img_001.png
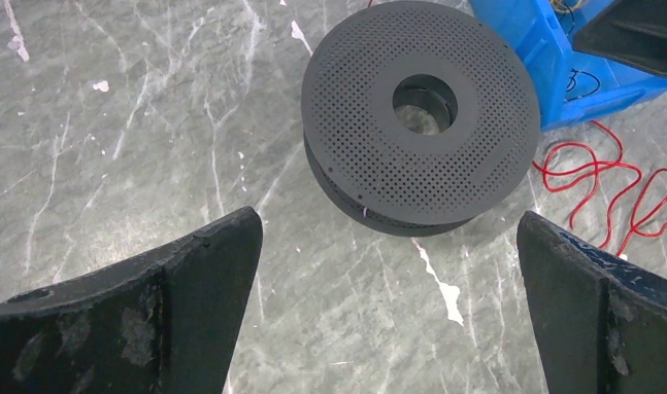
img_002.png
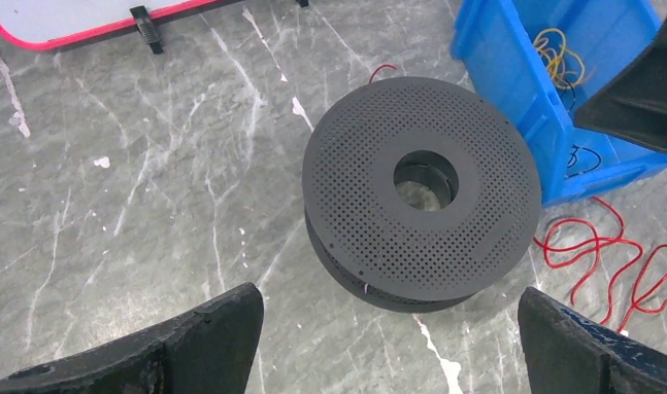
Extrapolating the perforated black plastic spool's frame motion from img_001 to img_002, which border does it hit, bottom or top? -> bottom
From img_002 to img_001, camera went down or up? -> down
